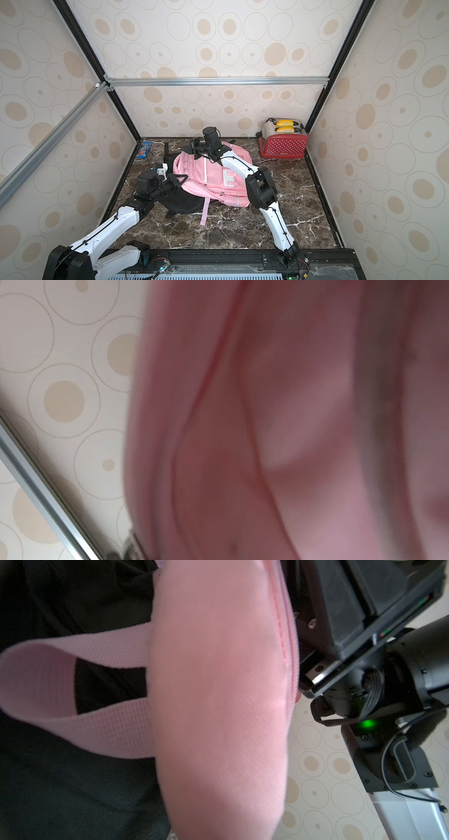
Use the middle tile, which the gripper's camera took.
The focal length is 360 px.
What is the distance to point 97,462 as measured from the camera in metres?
0.504

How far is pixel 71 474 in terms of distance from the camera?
0.496m

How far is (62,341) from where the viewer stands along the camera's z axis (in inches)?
17.51

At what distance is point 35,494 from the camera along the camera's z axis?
46.3cm

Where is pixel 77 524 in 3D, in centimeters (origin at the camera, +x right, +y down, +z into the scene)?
(-21.2, 14.1, 50.6)

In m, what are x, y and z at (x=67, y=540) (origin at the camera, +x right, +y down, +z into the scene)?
(-0.221, 0.159, 0.495)

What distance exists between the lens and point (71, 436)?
48.1 centimetres

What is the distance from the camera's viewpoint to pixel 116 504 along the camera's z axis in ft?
1.740

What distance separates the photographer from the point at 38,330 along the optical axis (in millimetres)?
430

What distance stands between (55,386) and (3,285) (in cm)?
14.2

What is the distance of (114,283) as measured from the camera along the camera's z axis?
17.78 inches

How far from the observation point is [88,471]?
503 millimetres

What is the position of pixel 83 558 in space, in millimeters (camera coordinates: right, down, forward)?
(-204, 185, 513)
